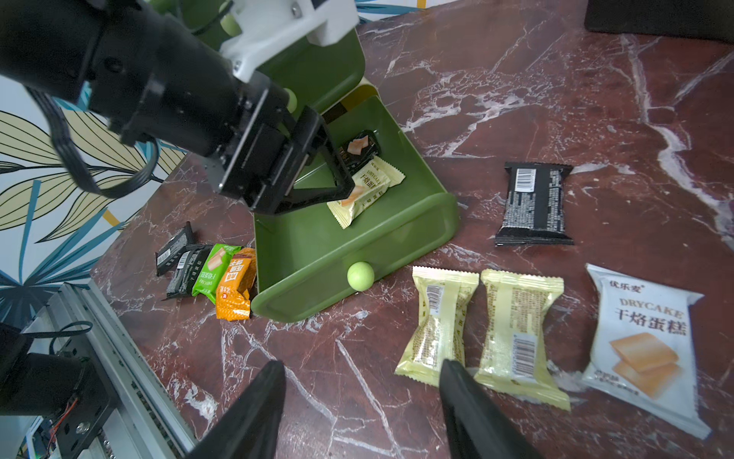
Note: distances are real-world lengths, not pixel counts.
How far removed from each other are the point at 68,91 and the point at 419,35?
495mm

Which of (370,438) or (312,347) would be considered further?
(312,347)

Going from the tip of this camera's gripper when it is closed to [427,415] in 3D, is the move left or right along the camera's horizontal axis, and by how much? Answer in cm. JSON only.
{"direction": "right", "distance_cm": 4.9}

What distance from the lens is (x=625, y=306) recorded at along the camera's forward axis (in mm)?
167

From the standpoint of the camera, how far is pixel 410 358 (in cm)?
20.1

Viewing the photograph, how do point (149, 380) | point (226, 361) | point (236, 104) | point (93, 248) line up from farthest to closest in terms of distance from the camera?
point (93, 248) > point (149, 380) > point (226, 361) > point (236, 104)

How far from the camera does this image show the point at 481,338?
20.2 centimetres

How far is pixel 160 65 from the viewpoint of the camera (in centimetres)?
12.0

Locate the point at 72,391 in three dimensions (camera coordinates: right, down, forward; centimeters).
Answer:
(-38.0, 20.4, 33.9)

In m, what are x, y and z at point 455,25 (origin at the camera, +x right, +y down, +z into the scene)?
(0.160, -0.314, 0.432)

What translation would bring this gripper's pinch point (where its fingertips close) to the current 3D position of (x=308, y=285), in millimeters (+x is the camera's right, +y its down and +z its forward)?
(-46, -3, 129)

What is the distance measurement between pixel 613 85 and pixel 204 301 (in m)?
0.532

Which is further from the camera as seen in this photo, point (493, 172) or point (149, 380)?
point (149, 380)

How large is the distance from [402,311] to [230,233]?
0.973ft

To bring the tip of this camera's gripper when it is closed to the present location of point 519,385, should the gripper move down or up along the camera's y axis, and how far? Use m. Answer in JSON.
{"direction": "down", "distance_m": 0.046}

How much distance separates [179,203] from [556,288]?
24.09 inches

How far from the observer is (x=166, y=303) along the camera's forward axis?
380 millimetres

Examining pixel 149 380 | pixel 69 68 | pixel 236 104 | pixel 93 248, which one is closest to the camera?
pixel 69 68

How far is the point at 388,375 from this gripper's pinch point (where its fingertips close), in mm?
140

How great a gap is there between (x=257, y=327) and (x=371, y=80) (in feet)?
1.327

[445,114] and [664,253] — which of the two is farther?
[445,114]

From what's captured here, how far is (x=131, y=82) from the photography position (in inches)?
4.58

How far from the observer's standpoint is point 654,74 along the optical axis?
9.89 inches

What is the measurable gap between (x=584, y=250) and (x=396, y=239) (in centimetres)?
14.8

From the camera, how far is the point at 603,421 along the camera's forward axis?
0.515 feet

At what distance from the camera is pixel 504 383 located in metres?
0.172

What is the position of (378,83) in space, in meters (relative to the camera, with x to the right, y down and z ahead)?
(0.031, -0.227, 0.440)
